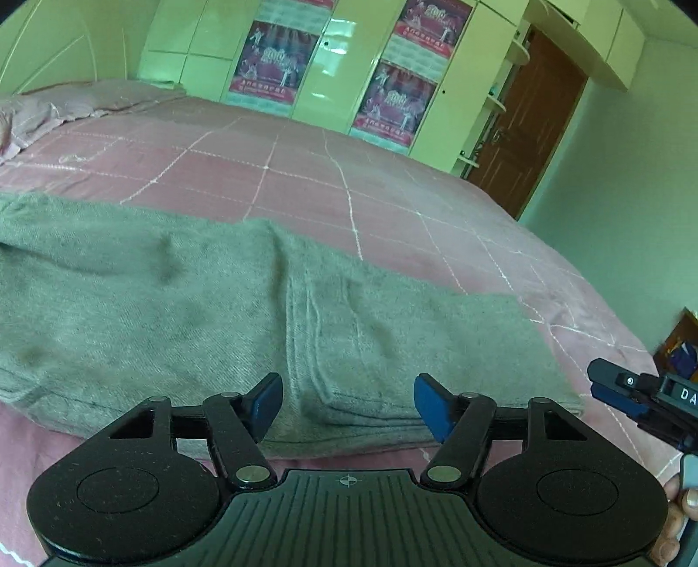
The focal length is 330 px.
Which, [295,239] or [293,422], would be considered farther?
[295,239]

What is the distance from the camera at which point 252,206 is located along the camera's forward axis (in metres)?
0.402

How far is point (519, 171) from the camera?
243.8 centimetres

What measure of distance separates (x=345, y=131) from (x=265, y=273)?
174.6 cm

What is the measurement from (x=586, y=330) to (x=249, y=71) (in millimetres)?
1873

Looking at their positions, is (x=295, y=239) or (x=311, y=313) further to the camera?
(x=295, y=239)

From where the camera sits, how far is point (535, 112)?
208.0 centimetres

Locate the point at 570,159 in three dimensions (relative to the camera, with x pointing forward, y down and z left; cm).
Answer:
(226.8, -132.5, -203.3)

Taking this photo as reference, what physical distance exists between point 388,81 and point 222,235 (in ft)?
5.860

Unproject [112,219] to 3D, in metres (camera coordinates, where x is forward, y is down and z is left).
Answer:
(0.235, -0.077, 0.216)

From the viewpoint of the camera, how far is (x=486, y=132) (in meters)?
2.189

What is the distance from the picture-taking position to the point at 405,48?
1.419m

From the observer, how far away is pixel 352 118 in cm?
167.1

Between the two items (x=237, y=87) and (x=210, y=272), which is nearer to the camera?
(x=210, y=272)

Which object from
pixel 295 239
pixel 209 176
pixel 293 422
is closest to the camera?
pixel 293 422

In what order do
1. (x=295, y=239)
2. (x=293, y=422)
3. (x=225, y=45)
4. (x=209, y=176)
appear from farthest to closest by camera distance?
(x=225, y=45) → (x=209, y=176) → (x=295, y=239) → (x=293, y=422)

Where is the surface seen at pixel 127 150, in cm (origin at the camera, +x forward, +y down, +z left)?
(41.0, -25.7, 37.0)

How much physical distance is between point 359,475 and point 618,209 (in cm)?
279.5

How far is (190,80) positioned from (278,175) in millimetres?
1516

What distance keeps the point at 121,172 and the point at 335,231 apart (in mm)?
330

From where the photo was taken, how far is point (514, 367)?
0.275 metres

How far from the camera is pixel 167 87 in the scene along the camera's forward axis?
47.92 inches

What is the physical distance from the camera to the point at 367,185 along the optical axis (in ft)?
2.078
